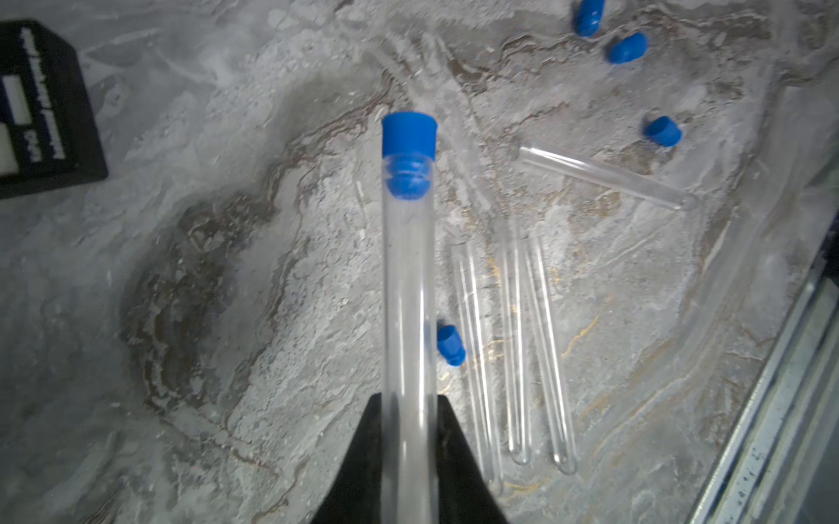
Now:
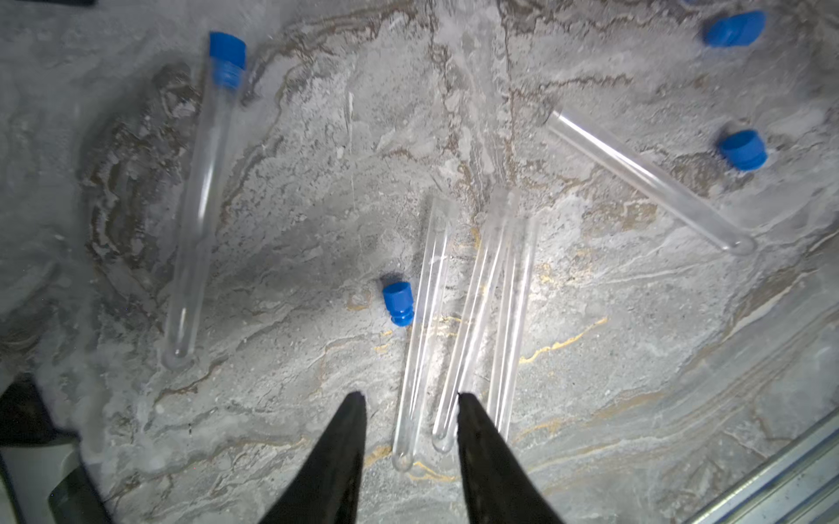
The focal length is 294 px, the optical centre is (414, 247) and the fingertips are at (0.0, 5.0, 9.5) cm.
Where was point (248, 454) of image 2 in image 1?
out of view
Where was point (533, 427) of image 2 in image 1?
[587, 409]
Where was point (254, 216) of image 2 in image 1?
[301, 315]
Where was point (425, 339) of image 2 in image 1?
[480, 368]
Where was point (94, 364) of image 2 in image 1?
[178, 519]
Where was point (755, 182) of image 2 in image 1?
[679, 151]
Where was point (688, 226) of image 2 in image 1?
[646, 200]
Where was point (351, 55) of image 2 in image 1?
[349, 150]
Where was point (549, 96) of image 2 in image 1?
[515, 134]
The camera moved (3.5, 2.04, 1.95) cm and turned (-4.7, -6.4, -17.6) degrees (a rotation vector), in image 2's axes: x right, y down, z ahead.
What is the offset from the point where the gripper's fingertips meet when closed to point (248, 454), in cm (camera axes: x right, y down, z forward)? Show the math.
In image 1: out of view, so can't triangulate
Estimated depth ≈ 17.1 cm
Right of the camera ≈ -9.6 cm
Down from the camera ≈ 11.3 cm
From the fingertips = (right, down, depth) - fingertips = (-9.6, 11.3, 17.1) - (0.0, 5.0, 9.5) = (-9.6, 6.3, 7.6) cm
Would closing now pinch that exact spot? no
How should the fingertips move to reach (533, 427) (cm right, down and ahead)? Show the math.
In image 1: (587, 409)
Lens distortion: small, but non-square pixels can throw off triangulation
Estimated depth ≈ 18.7 cm
Right of the camera ≈ 7.6 cm
Down from the camera ≈ 10.7 cm
From the fingertips = (right, down, depth) - fingertips = (7.6, 10.7, 18.7) - (0.0, 5.0, 9.5) = (7.6, 5.7, 9.2) cm
Would closing now pinch that exact spot? no
